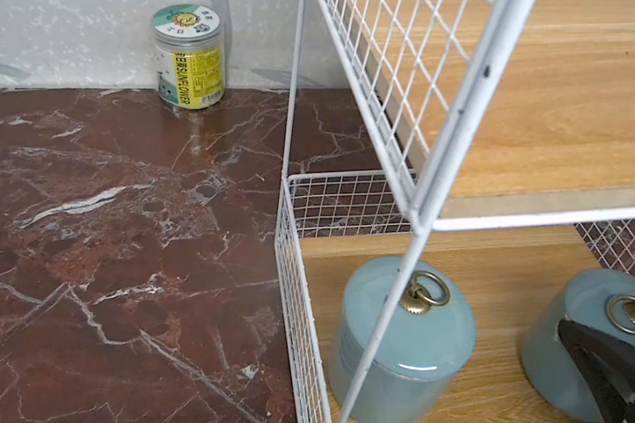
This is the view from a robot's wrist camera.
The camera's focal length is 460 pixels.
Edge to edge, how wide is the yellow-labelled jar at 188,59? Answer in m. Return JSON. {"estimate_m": 0.077}
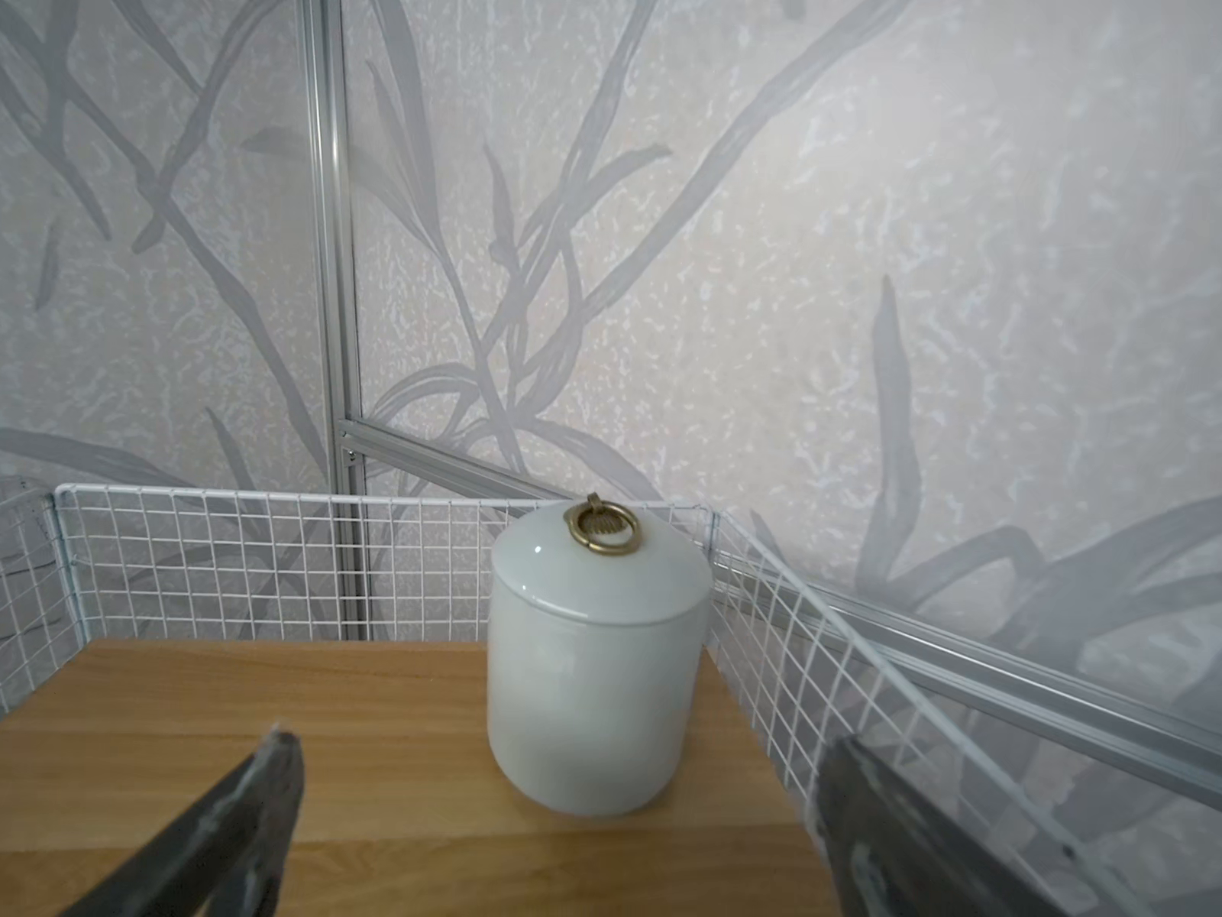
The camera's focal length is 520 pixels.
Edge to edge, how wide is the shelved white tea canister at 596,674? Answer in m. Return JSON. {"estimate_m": 0.068}
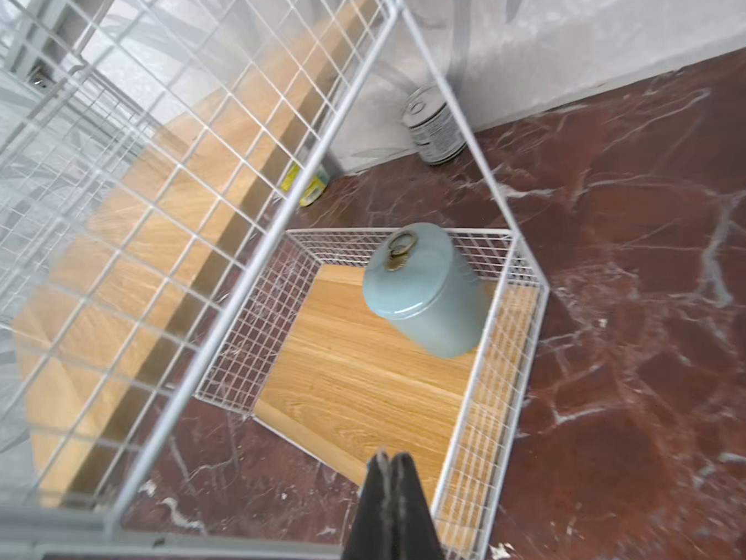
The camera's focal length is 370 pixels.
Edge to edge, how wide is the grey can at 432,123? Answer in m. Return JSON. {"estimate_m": 0.055}
